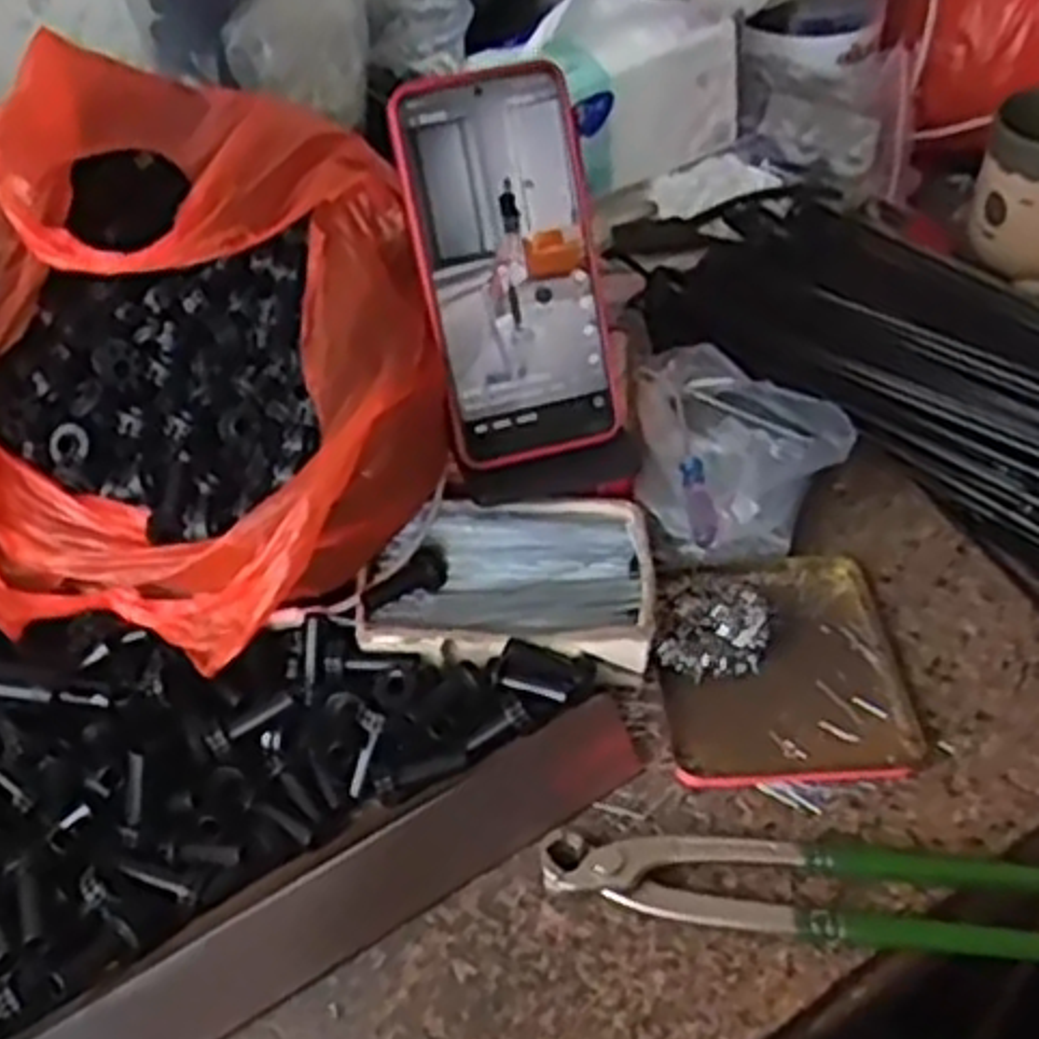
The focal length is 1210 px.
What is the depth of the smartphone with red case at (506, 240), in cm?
52.9
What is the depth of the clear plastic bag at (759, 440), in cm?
58.2
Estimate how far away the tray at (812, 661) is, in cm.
52.6
